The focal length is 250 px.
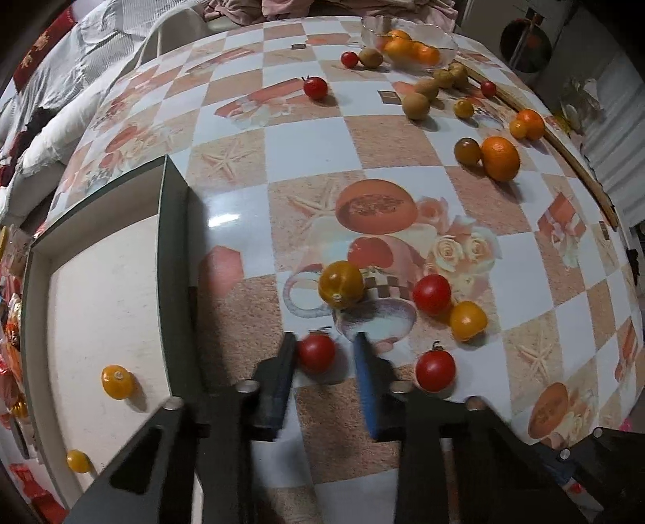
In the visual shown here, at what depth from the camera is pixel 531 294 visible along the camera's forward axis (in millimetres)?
134

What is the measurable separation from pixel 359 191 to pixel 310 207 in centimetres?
3.5

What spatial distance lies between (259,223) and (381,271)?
0.258 feet

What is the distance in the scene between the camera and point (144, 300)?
13.0cm

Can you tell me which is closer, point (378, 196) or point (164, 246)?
point (164, 246)

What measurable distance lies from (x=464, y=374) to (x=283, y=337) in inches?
4.15

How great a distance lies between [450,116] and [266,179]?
18.8 centimetres

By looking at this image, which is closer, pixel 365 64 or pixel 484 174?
pixel 484 174

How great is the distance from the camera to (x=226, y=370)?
12.3 centimetres

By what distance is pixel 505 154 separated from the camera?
0.133 m

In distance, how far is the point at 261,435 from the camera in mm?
65

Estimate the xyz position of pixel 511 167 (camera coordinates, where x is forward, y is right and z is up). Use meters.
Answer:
(0.135, 0.141, 0.081)

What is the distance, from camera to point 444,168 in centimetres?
16.3

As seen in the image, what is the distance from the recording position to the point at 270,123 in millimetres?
176

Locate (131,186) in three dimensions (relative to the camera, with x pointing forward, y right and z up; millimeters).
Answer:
(133, -143, 65)

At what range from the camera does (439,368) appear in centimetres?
10.7

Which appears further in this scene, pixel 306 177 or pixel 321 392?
pixel 306 177
